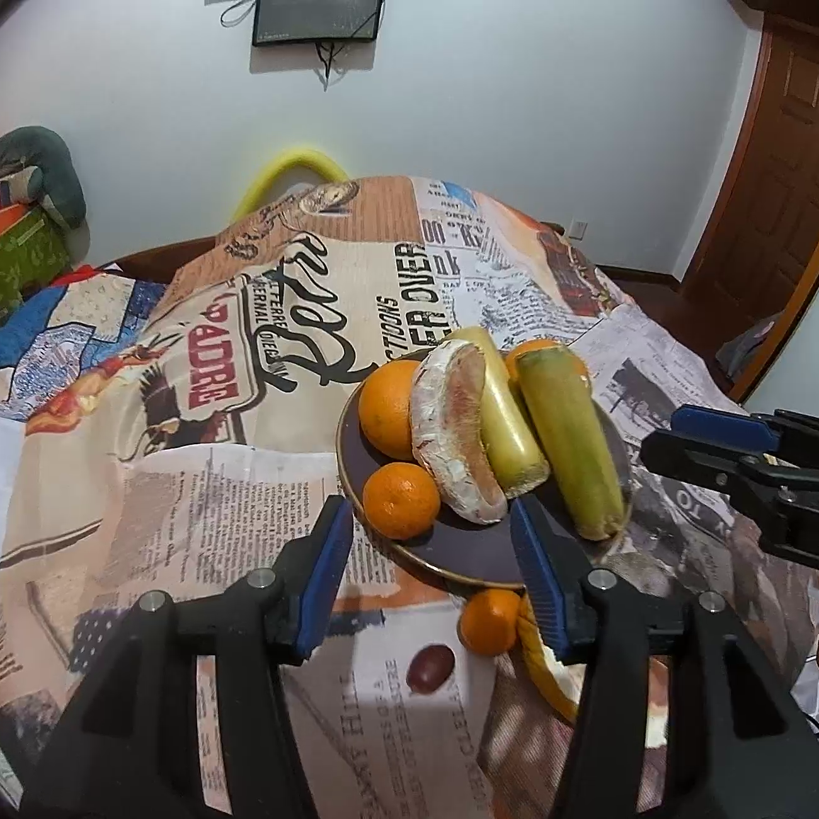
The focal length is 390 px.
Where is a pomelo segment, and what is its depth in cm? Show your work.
Position in the image: (448, 382)
Opposite edges: (439, 346), (466, 519)
Apparent size = sqrt((466 - 439)^2 + (519 - 346)^2) = 175 px
True size: about 9.1 cm
Depth = focal length * true size / apparent size = 390 * 9.1 / 175 = 20.3 cm
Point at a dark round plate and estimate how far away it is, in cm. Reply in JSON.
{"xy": [458, 550], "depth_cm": 19.5}
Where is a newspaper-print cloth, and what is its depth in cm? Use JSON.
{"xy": [339, 280], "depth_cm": 40.9}
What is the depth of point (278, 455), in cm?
22.1
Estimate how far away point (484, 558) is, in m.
0.193
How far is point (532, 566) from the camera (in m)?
0.090
